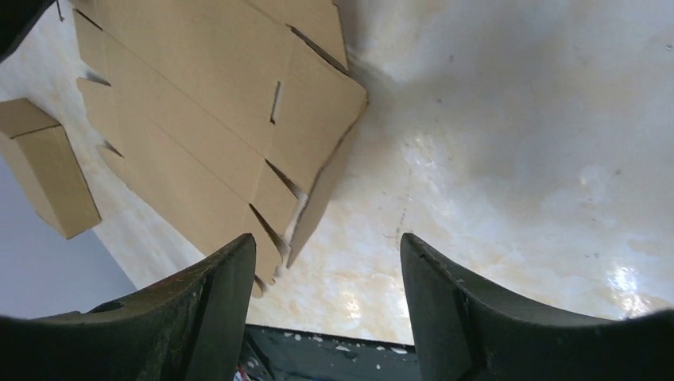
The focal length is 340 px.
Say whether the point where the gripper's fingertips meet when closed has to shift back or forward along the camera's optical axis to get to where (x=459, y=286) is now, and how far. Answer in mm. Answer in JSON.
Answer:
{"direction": "back", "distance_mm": 60}

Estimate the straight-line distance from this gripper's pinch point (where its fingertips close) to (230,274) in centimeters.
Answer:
5.0

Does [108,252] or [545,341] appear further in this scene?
[108,252]

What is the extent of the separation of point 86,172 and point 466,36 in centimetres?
52.4

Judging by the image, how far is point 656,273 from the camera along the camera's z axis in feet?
0.45

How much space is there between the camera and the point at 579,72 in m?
0.12

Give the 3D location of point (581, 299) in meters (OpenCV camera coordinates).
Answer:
(0.114, 0.050, 0.159)

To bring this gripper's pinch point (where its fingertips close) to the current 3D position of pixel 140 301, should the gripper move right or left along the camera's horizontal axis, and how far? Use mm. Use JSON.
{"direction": "left", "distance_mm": 41}

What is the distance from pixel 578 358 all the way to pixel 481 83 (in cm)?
11.6

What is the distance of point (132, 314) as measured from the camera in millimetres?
65

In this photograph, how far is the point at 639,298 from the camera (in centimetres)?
14.4

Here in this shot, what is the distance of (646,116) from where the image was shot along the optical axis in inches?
4.49

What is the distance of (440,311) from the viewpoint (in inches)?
3.72

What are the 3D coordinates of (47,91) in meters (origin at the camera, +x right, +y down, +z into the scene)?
(-0.349, -0.122, 0.408)

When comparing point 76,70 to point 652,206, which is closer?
point 652,206

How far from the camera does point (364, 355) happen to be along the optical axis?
0.954ft

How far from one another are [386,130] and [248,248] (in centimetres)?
8.9

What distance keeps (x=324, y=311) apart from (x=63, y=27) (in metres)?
0.35

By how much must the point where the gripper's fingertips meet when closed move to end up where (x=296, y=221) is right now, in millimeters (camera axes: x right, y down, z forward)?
(-25, 0, 96)

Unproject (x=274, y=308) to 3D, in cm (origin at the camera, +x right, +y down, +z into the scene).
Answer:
(-6.4, 11.7, 34.8)

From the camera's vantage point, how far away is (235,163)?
0.852 feet

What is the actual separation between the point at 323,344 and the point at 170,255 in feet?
0.81

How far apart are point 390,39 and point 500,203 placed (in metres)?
0.09

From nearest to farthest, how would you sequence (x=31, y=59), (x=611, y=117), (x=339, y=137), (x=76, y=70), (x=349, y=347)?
(x=611, y=117), (x=339, y=137), (x=349, y=347), (x=76, y=70), (x=31, y=59)

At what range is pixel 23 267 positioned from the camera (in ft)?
1.88

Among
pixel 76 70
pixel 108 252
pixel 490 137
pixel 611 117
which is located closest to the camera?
pixel 611 117

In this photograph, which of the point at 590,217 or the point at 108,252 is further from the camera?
the point at 108,252
